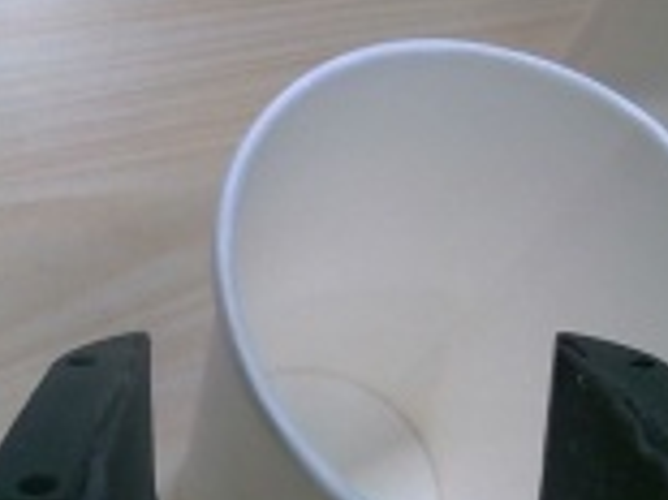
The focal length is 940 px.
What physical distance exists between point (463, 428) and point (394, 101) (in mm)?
76

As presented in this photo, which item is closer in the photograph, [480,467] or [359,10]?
[480,467]

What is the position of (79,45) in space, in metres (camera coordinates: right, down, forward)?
(-0.071, -0.057, 0.264)

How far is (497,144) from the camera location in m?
0.155

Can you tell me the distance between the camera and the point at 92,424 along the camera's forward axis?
8.2 centimetres

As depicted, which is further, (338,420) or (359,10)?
(359,10)

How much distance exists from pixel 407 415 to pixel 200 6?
15.1 cm

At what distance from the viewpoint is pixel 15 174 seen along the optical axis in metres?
0.228

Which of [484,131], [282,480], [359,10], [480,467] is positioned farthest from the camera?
[359,10]

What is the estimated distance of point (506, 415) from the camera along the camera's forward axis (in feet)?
0.588

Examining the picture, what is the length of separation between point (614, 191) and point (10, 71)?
0.168 metres

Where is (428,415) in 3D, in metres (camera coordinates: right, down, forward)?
(0.020, 0.035, 0.197)

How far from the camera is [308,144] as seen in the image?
0.140 meters

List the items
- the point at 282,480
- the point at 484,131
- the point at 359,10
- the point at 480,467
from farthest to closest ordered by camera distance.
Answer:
1. the point at 359,10
2. the point at 480,467
3. the point at 484,131
4. the point at 282,480

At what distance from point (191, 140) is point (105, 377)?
16.8cm

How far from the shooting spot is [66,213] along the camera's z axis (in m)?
0.225

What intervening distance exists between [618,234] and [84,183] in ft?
0.441

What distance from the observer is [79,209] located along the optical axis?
0.227 metres

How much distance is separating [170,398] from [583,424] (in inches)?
4.85

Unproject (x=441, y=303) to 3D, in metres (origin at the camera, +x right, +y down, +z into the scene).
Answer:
(0.021, 0.011, 0.185)

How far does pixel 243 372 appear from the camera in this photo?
0.317 ft

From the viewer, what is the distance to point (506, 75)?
0.472 ft

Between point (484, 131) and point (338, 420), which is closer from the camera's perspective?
point (484, 131)
